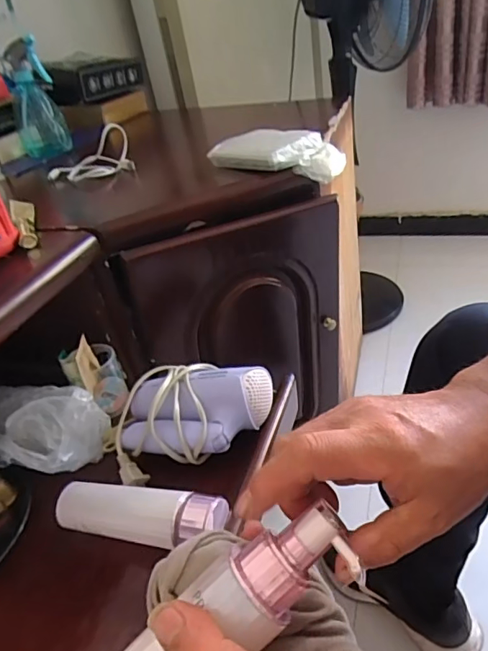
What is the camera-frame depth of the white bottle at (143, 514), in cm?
46.2
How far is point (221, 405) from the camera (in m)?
0.521
